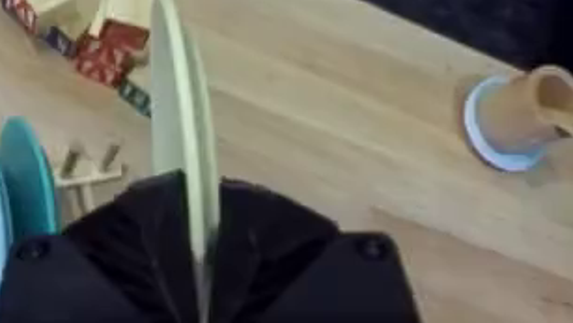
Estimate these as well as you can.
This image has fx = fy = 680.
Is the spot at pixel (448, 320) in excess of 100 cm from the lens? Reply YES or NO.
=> NO
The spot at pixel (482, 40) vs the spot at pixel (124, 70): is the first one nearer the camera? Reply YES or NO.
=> NO
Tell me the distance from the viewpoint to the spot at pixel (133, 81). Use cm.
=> Measured from the camera, the spot at pixel (133, 81) is 45.2 cm away.
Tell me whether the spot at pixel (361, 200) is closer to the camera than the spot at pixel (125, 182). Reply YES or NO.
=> NO
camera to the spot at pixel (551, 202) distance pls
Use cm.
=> Along the camera's viewing axis, the spot at pixel (551, 202) is 61.6 cm out.
